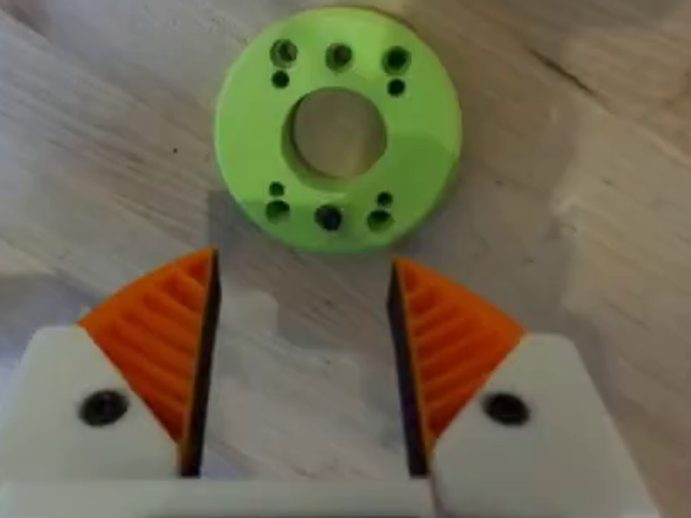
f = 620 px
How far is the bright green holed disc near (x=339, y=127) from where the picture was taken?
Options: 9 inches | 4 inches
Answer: 9 inches
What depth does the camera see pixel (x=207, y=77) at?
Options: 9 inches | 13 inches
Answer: 9 inches
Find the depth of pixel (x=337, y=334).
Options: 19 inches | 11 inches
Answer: 11 inches
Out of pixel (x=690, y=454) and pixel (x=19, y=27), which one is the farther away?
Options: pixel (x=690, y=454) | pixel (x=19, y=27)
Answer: pixel (x=690, y=454)
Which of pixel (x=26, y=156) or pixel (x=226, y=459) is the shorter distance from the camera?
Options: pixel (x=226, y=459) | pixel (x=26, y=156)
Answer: pixel (x=26, y=156)
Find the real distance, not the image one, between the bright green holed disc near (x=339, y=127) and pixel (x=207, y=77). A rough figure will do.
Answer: 2 inches
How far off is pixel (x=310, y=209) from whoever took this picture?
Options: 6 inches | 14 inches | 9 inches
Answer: 9 inches
